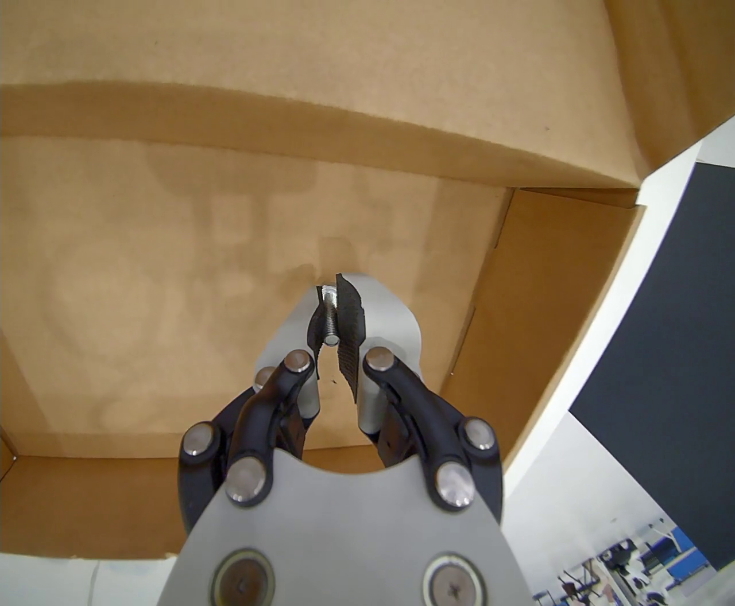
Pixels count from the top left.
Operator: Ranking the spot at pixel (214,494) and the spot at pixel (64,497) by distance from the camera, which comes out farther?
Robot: the spot at pixel (64,497)
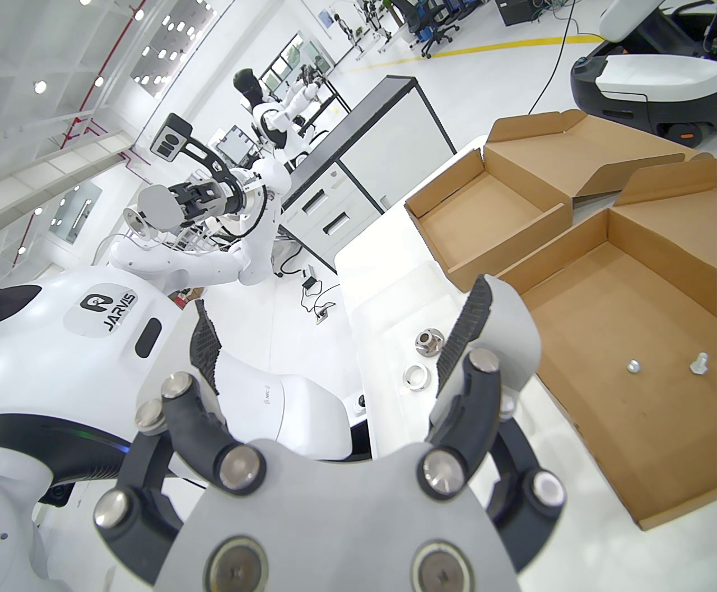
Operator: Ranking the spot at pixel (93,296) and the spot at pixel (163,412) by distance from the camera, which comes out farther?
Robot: the spot at pixel (93,296)
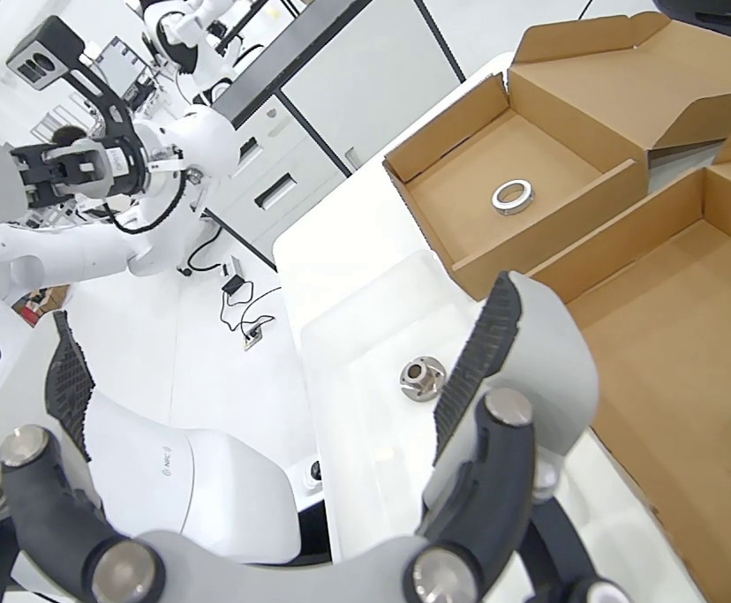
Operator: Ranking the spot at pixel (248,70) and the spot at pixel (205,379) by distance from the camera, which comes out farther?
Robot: the spot at pixel (205,379)
